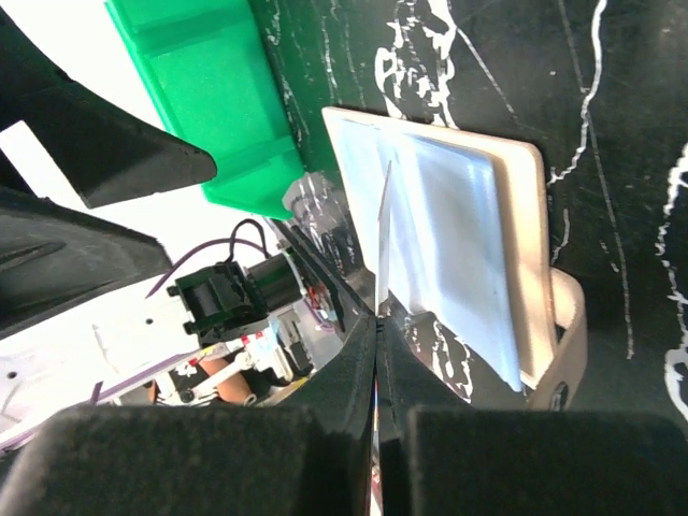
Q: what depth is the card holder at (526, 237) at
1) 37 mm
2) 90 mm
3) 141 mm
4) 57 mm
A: 3) 141 mm
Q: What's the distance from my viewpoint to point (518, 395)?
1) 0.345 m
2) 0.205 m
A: 2) 0.205 m
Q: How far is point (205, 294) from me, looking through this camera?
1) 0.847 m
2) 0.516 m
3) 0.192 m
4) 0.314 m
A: 2) 0.516 m
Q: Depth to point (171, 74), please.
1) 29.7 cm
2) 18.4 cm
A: 1) 29.7 cm
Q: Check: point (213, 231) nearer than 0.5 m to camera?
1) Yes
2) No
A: 2) No
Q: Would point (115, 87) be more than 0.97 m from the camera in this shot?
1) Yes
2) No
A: 2) No
